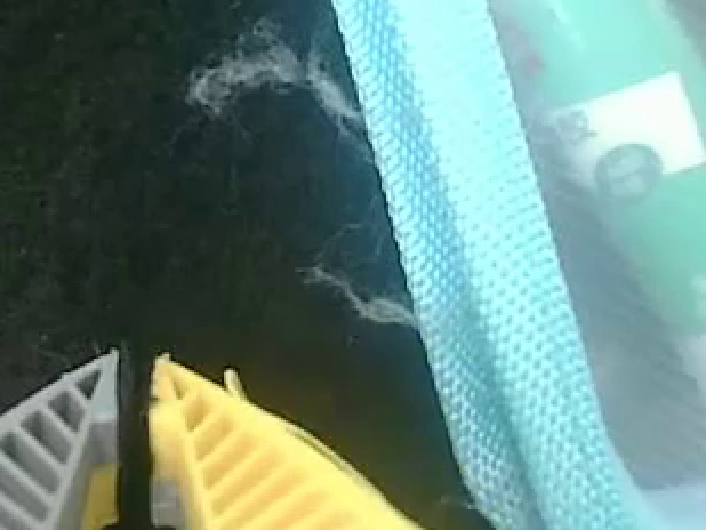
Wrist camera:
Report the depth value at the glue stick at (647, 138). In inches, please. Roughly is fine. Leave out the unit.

5

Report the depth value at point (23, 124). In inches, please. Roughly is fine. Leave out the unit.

5

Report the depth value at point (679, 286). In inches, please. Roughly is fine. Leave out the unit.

5

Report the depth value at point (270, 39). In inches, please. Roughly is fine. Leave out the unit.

5

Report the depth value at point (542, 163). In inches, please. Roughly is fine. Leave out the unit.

5

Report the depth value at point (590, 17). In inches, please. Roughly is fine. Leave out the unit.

5

